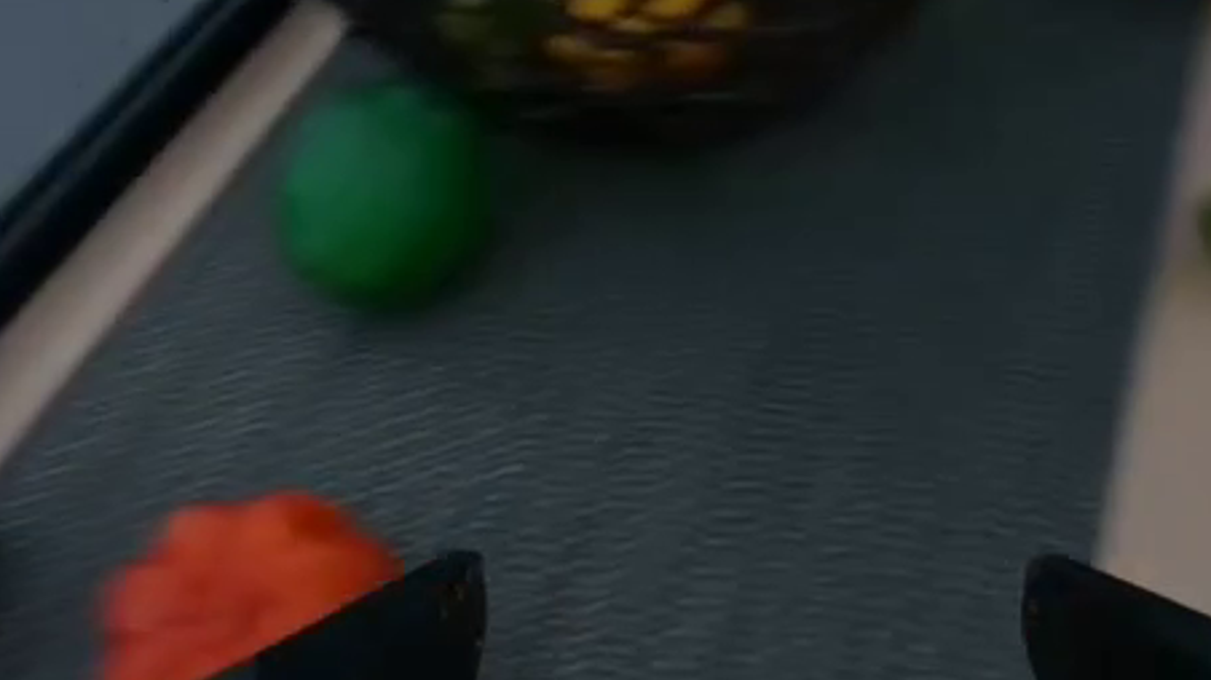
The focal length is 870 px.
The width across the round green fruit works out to 66 millimeters.
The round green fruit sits 277 millimeters from the camera.
